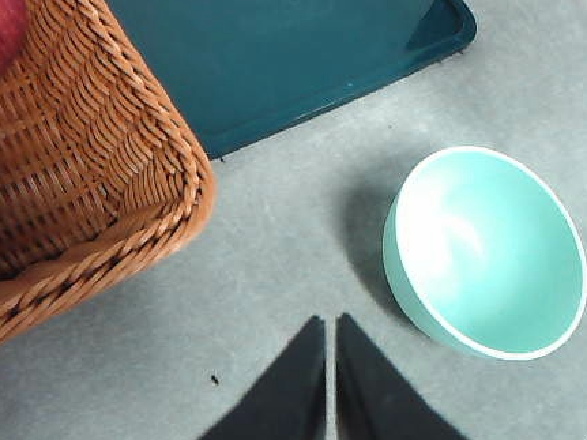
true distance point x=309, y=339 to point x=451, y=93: 365 millimetres
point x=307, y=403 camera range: 91 millimetres
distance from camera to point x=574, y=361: 388 millimetres
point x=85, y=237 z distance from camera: 312 millimetres
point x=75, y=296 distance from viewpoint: 248 millimetres
